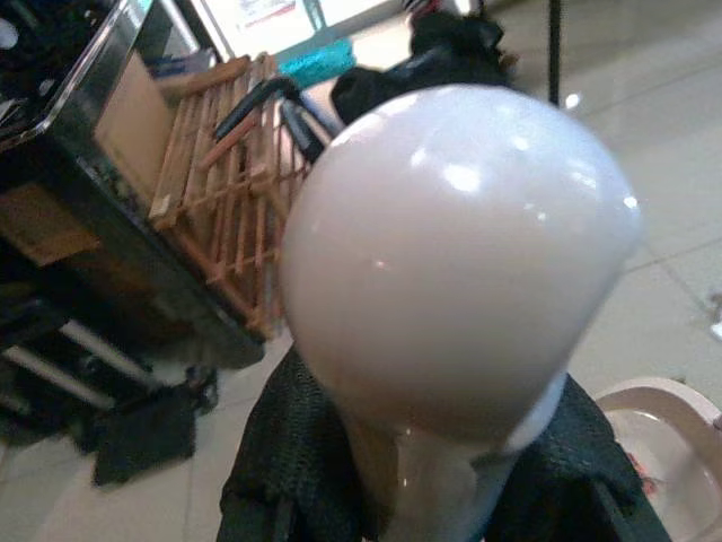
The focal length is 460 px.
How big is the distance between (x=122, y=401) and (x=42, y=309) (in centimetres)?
29.4

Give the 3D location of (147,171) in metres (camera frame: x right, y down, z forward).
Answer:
(-0.420, -0.188, 0.875)

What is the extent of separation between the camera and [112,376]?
972 millimetres

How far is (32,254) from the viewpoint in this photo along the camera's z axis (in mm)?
858

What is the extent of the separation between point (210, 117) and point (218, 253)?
29.0 cm

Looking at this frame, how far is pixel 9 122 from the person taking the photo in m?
0.667

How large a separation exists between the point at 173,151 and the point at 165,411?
1.811 ft

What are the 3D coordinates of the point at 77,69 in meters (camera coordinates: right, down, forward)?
(-0.482, -0.333, 0.757)

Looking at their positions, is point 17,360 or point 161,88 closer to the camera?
point 17,360

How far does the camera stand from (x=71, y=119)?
2.285 feet

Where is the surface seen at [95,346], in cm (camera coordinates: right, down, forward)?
(-51.2, 14.7, 85.8)

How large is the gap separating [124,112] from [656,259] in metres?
1.093

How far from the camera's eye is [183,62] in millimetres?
1189

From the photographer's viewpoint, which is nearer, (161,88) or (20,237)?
(20,237)

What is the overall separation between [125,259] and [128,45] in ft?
1.546

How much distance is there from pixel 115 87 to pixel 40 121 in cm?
26.2

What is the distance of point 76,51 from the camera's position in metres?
0.851

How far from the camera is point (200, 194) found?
31.95 inches

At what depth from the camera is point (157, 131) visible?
3.200 ft

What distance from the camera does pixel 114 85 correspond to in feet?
2.815
